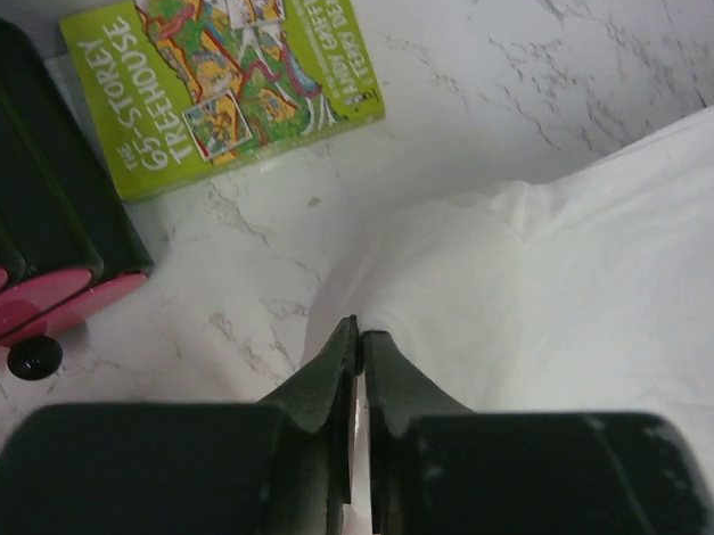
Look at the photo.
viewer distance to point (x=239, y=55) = 12.2 inches.
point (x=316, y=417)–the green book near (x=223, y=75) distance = 11.8 inches.
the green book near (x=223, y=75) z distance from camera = 12.3 inches.
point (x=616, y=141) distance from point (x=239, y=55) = 10.9 inches.
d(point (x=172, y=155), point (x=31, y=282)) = 5.1 inches.
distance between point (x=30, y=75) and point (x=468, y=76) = 11.6 inches.
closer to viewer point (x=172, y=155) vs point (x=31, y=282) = Point (x=31, y=282).
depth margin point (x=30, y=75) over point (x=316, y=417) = 8.5 inches.
